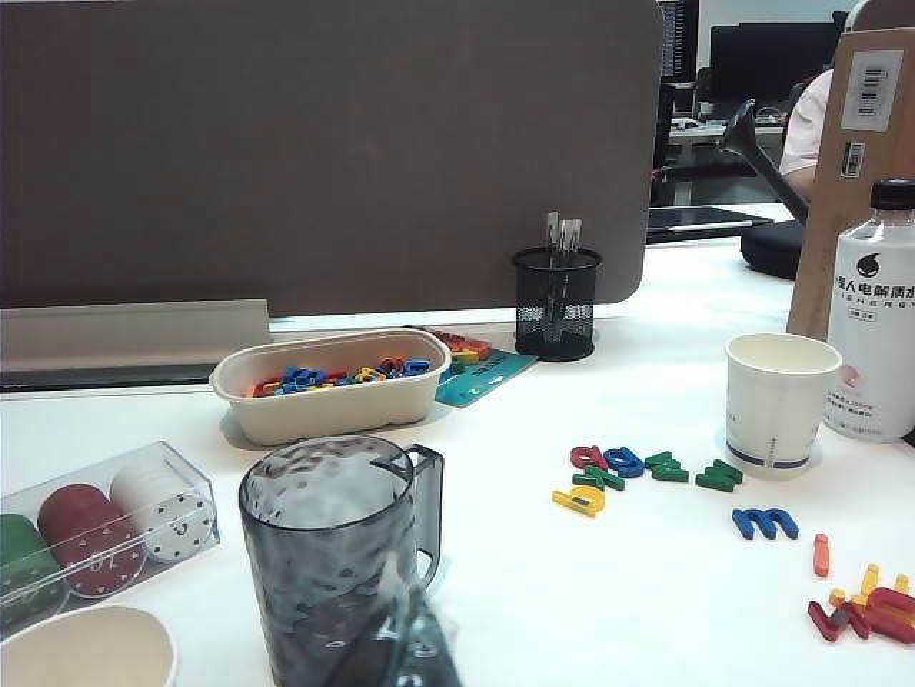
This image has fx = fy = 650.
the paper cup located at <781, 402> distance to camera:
17 in.
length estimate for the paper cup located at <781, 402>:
4 in.
